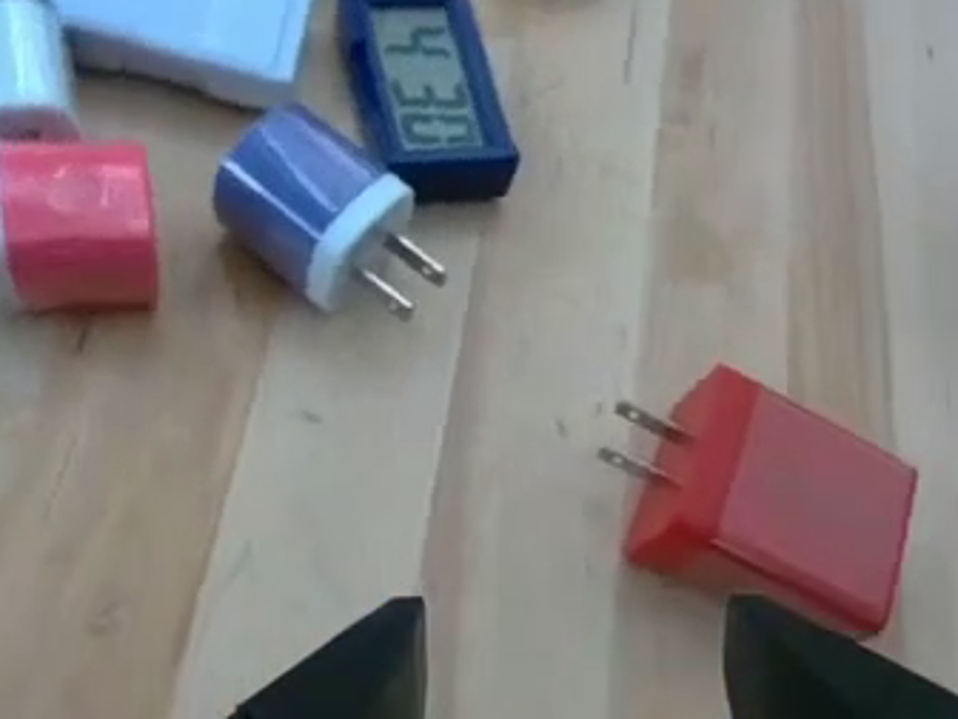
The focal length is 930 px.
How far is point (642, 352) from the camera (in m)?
0.238
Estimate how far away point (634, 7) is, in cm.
28.3
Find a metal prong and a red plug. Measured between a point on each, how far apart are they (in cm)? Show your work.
Metal prong: pixel (406, 249), depth ≈ 20.8 cm
Red plug: pixel (779, 500), depth ≈ 20.3 cm
Gap in the image plane ≈ 10.0 cm
Depth gap = 20.8 - 20.3 = 0.5 cm
Straight-line distance = √(gap in the image plane² + depth gap²) = √(10.0² + 0.5²) = 10.0 cm
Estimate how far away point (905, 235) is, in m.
0.282
